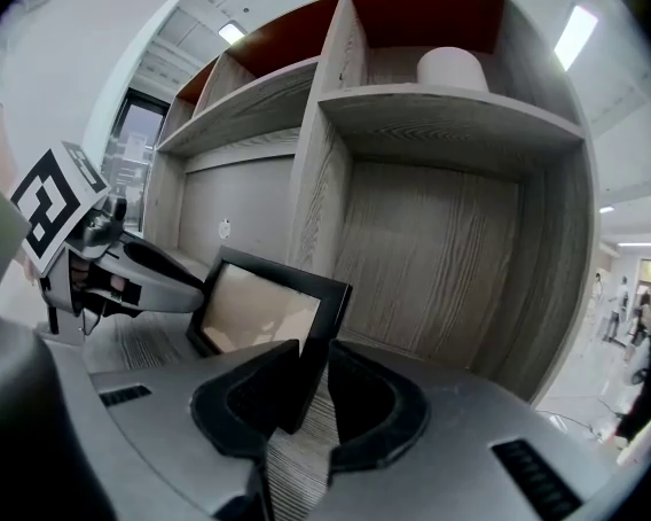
Who is nearer to the camera, pixel [374, 287] or pixel [438, 141]? Return JSON.
Answer: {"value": "pixel [438, 141]"}
Let me check the distance from pixel [447, 121] to pixel [418, 153]. (in inches) Return JSON.
Answer: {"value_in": 2.8}
Pixel [292, 301] vs pixel [418, 153], which is nearer the lens? Return JSON.
Answer: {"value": "pixel [292, 301]"}
